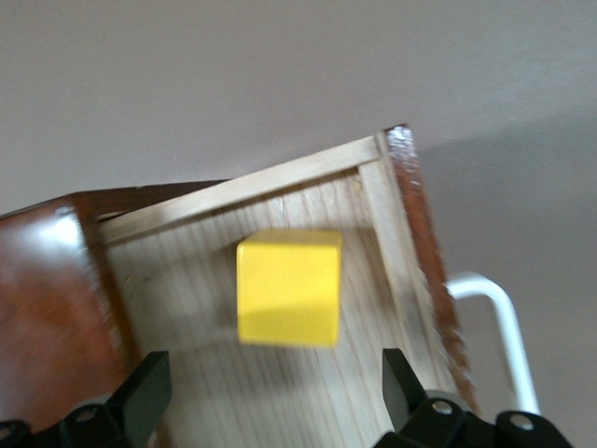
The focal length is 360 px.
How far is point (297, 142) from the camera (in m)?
0.326
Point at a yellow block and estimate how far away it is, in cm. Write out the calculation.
Position in the image: (287, 287)
Endpoints: (236, 288), (340, 288)
Size in pixels = 340 - 236 = 104 px
Actual size ≈ 4.4 cm
Distance = focal length * actual size / size in pixels = 360 * 4.4 / 104 = 15.2 cm
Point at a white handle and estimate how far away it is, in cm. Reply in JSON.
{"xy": [504, 327], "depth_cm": 18.0}
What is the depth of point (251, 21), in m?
0.317
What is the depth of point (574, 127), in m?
0.287
